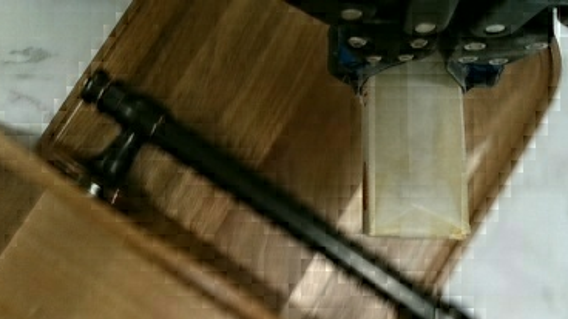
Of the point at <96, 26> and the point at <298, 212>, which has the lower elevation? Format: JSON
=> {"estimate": "point at <96, 26>"}
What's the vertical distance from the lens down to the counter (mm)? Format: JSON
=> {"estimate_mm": 371}
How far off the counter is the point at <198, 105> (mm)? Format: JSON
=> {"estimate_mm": 15}
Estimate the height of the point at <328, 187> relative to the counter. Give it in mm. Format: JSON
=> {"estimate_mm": 17}
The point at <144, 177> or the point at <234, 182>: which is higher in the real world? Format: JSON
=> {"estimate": "point at <234, 182>"}
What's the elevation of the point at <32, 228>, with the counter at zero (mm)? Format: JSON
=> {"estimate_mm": 24}
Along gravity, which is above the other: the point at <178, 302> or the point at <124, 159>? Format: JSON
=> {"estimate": "point at <124, 159>"}
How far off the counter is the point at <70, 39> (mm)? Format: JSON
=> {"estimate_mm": 0}
